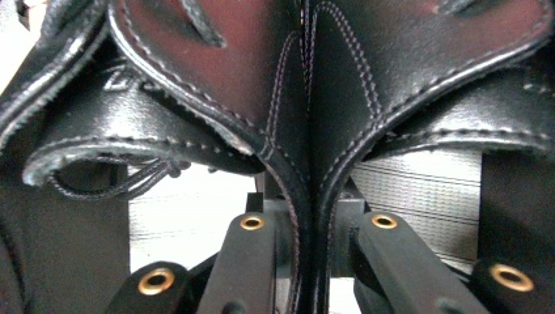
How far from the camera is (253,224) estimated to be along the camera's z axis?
0.248 feet
